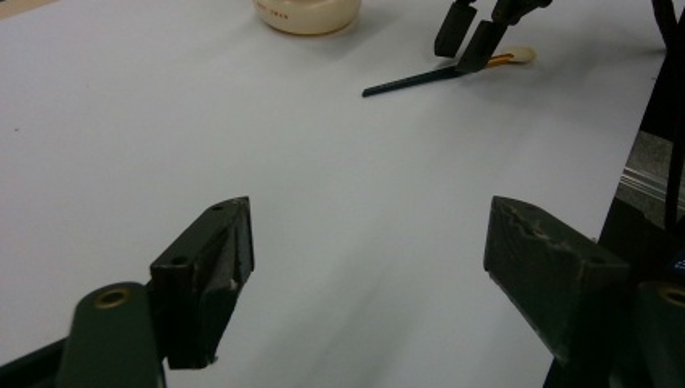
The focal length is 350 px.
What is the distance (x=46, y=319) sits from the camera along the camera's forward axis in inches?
6.10

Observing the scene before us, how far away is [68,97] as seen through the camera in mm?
250

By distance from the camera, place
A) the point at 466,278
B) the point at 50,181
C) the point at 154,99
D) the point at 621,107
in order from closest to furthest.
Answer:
1. the point at 466,278
2. the point at 50,181
3. the point at 154,99
4. the point at 621,107

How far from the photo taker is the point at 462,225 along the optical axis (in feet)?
0.658

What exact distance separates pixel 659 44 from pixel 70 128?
509 mm

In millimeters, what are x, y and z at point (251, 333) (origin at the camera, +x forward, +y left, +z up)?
(157, 41, -63)

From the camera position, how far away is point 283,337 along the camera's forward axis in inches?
6.19

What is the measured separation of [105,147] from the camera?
0.222 meters

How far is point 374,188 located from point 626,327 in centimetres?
15.6

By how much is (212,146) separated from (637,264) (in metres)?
0.301

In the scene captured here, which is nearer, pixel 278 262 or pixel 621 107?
pixel 278 262

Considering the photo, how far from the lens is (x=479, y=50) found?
259mm

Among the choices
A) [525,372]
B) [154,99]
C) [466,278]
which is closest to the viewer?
[525,372]

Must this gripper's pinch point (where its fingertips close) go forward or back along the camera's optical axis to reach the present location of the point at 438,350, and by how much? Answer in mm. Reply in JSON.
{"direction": "forward", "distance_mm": 44}

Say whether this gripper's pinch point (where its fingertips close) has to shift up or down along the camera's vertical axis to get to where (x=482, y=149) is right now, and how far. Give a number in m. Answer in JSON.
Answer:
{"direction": "up", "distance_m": 0.038}

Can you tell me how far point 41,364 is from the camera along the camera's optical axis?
5.7 cm

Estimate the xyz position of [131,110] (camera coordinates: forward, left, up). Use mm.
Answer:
(245, 148, 59)

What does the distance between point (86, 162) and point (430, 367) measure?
226mm

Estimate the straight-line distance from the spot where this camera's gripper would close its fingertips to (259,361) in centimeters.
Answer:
8.7

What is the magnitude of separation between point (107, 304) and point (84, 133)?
21.7 centimetres

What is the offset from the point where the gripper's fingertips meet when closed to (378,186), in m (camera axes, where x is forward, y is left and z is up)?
(0.102, -0.013, 0.012)

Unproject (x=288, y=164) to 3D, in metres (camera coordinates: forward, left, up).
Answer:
(0.222, 0.034, 0.019)

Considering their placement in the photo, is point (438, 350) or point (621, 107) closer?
point (438, 350)

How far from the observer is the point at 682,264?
236 millimetres

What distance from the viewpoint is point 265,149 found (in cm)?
22.9

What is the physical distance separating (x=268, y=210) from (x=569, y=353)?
158 millimetres

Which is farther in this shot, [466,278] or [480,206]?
[480,206]
